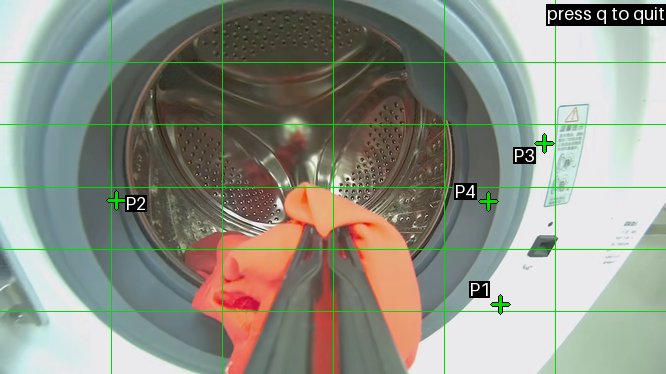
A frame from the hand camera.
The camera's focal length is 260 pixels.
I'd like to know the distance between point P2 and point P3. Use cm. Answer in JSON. {"value_cm": 28.6}
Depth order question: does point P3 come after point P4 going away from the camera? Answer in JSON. {"value": false}
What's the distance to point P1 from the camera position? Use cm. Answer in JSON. {"value_cm": 20.9}
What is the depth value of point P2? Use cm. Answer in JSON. {"value_cm": 17.7}
